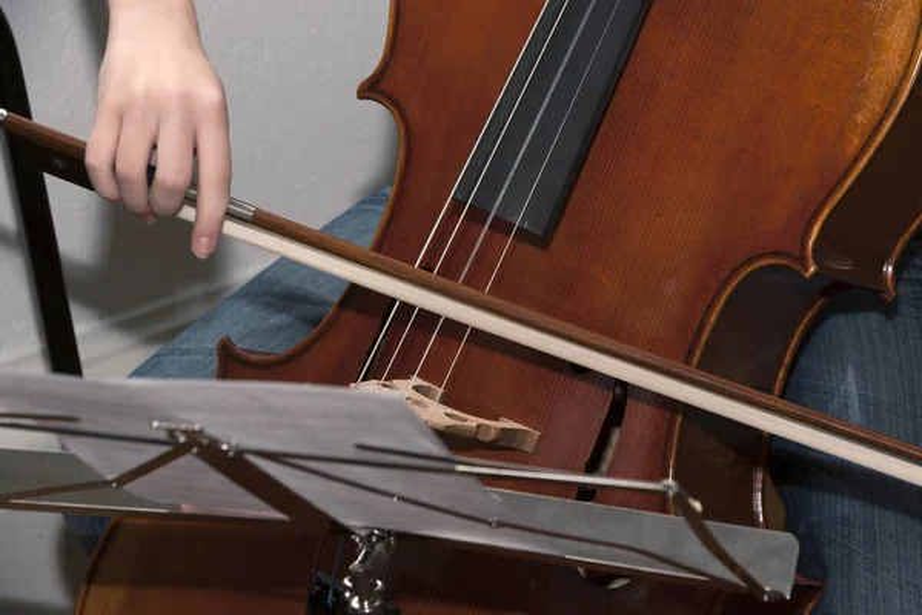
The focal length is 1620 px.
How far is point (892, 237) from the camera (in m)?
0.811
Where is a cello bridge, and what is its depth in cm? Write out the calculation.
Pixel: (454, 417)
Edge pixels: (354, 383), (533, 446)
Size in pixels = sqrt((533 - 354)**2 + (446 - 383)**2) = 190 px
Actual size ~ 9.0 cm
Distance from the camera = focal length * actual size / size in pixels = 1620 * 9.0 / 190 = 76.7 cm
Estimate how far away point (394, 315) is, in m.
0.803
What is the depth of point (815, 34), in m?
0.786
